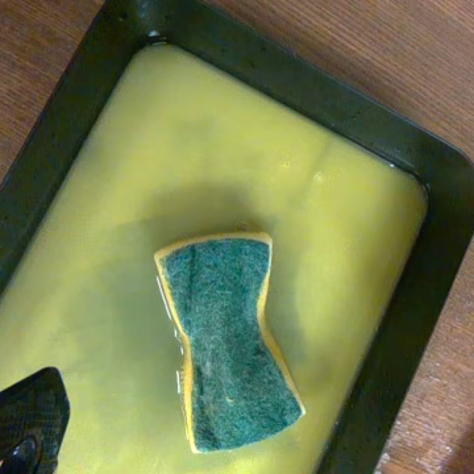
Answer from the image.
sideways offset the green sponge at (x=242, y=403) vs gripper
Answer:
1.6 centimetres left
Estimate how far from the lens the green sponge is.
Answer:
18.4 centimetres
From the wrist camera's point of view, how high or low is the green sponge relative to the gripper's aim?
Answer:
7.3 centimetres down
